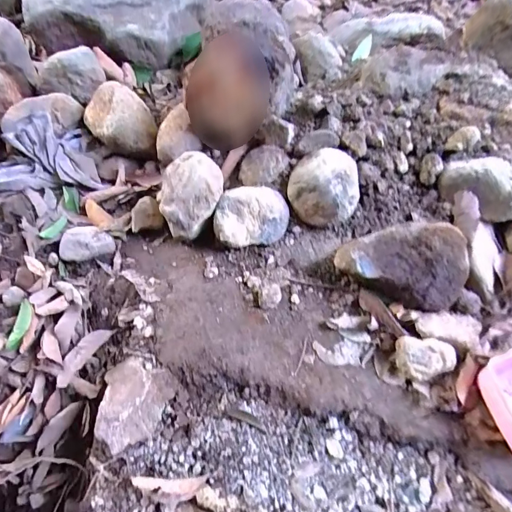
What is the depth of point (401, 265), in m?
0.519
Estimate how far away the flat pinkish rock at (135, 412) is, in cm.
55.7
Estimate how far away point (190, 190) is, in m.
0.594
